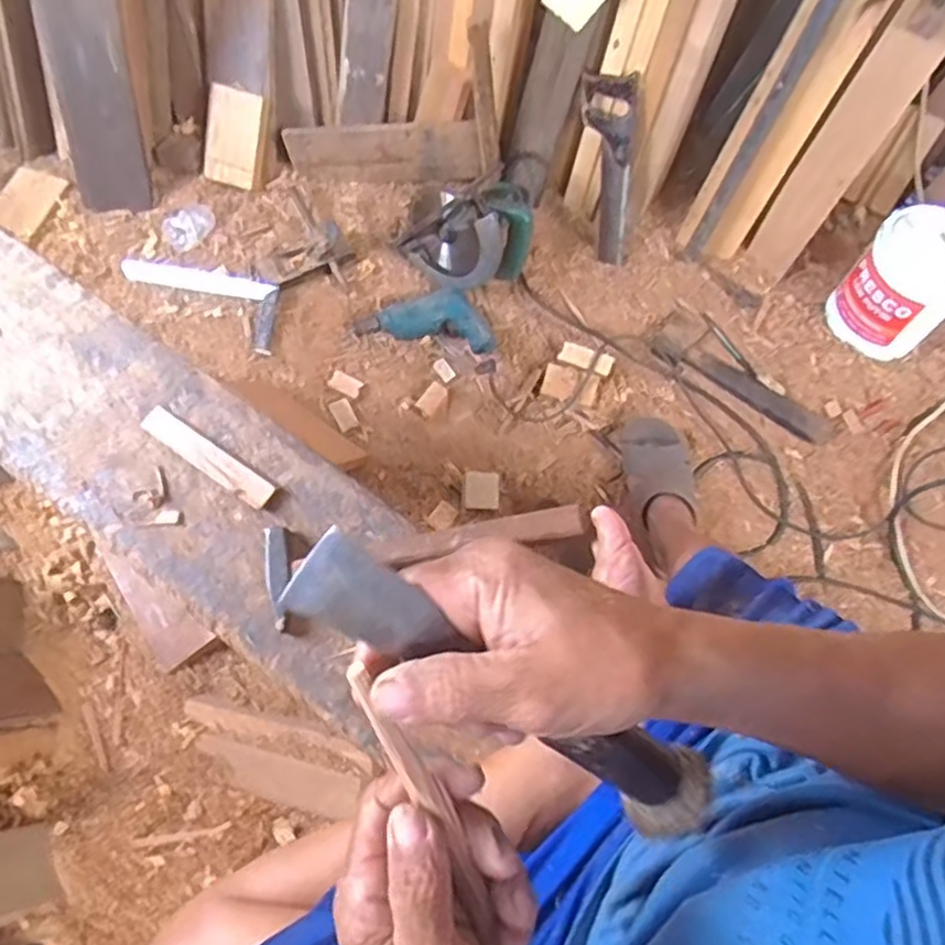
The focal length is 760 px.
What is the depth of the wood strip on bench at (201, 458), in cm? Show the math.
Edge pixels: (147, 415), (270, 501)
Physical span ≈ 14.0 cm
Apparent span = √((270 − 147)² + (501 − 415)²) = 150 px
Distance = focal length × physical span ÷ apparent span = 760 × 14.0 ÷ 150 = 70.9 cm
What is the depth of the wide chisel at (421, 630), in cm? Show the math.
Edge pixels: (301, 564), (707, 815)
Physical span ≈ 21.1 cm
Apparent span = √((707 − 301)² + (815 − 564)²) = 477 px
Distance = focal length × physical span ÷ apparent span = 760 × 21.1 ÷ 477 = 33.6 cm
